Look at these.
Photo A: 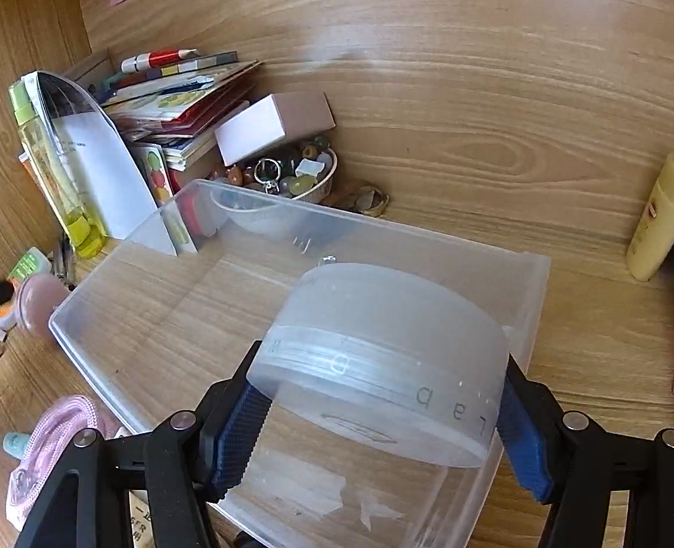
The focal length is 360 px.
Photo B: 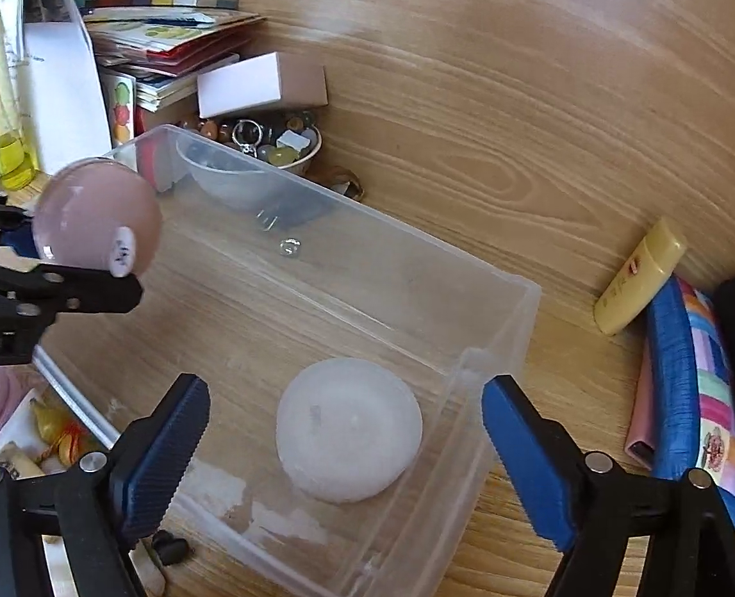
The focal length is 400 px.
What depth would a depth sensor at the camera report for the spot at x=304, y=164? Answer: 265 mm
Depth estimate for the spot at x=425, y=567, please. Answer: 94 mm
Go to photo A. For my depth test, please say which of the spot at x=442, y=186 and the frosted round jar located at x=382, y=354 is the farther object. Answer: The spot at x=442, y=186
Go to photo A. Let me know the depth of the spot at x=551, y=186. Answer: 250 mm
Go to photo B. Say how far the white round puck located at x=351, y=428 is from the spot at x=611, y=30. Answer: 283 mm
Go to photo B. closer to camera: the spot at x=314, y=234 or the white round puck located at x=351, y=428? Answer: The white round puck located at x=351, y=428
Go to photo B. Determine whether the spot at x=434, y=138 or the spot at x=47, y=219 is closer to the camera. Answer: The spot at x=47, y=219
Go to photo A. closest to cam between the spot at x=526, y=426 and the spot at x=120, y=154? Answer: The spot at x=526, y=426
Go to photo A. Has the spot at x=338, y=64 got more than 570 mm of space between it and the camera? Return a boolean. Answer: False
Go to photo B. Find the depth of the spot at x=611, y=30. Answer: 178 mm
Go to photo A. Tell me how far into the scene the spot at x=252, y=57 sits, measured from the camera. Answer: 282 mm
